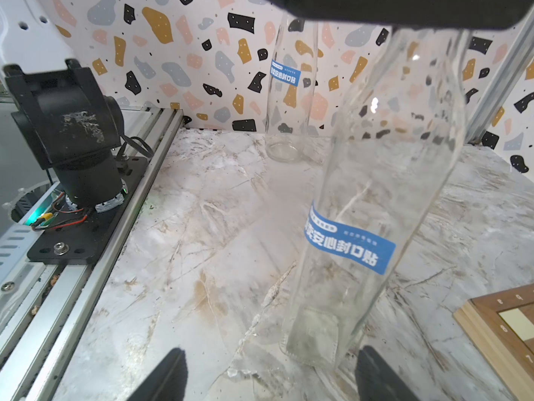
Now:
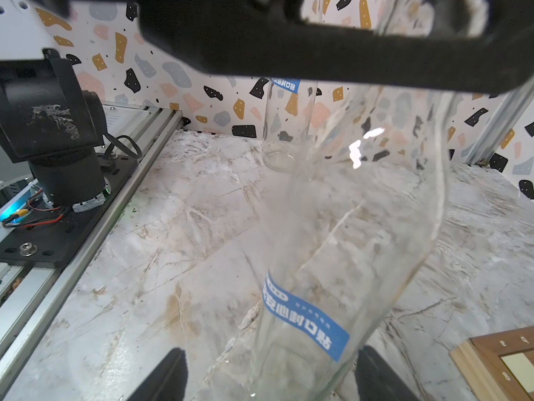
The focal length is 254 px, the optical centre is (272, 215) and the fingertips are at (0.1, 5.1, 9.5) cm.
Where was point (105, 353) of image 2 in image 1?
[145, 334]
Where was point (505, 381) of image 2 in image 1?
[502, 333]
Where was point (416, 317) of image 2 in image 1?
[421, 286]
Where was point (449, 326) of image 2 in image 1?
[452, 291]
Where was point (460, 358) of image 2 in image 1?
[462, 317]
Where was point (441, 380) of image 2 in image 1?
[447, 338]
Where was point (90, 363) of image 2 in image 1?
[133, 344]
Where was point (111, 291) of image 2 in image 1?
[141, 281]
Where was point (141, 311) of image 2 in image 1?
[172, 297]
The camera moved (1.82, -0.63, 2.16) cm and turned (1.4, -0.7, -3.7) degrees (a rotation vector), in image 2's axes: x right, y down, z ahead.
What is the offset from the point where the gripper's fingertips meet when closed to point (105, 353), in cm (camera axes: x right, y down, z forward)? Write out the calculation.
In image 1: (145, 334)
Lens distortion: small
Corrected for the turn = (145, 334) rotated by (-1.4, 0.7, 3.7) degrees = (140, 332)
Shift in x = 140 − 105 = 35 px
Pixels from centre = 140 − 272 = -132 px
Depth = (focal length × move right − pixels from centre × move ahead) ÷ shift = (254 × 1.82 − (-132) × 2.16) ÷ 35 = (462.28 − (-285.12)) ÷ 35 = 747.4 ÷ 35 = 21.4 cm
Right of the camera ≈ -14.1 cm
Down from the camera ≈ 10.9 cm
From the fingertips = (right, down, depth) − fingertips = (-14.1, 10.9, 21.4) − (0.1, 5.1, 9.5) = (-14.2, 5.8, 11.9) cm
Between the fingers? no
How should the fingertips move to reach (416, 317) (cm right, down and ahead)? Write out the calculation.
In image 1: (421, 286)
Lens distortion: small, but non-square pixels can throw off triangulation
Depth by eye ≈ 27.3 cm
Right of the camera ≈ 15.5 cm
Down from the camera ≈ 10.2 cm
From the fingertips = (right, down, depth) − fingertips = (15.5, 10.2, 27.3) − (0.1, 5.1, 9.5) = (15.4, 5.1, 17.8) cm
Between the fingers? no
